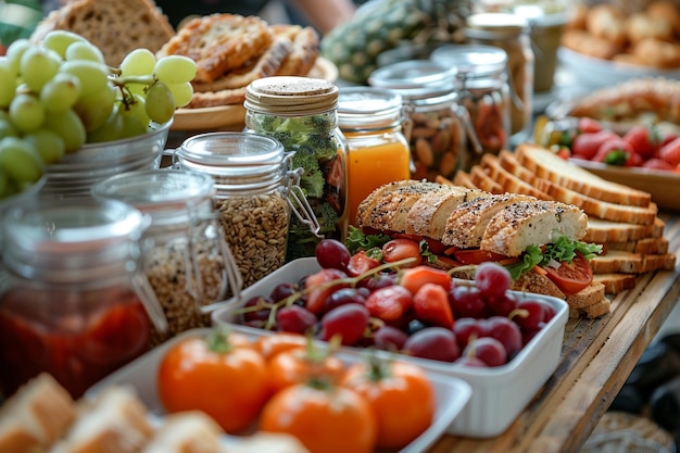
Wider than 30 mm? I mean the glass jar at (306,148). Yes
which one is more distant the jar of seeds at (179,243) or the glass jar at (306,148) The glass jar
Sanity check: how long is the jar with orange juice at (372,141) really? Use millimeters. 111 mm
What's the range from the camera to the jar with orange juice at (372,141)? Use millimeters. 1082 mm
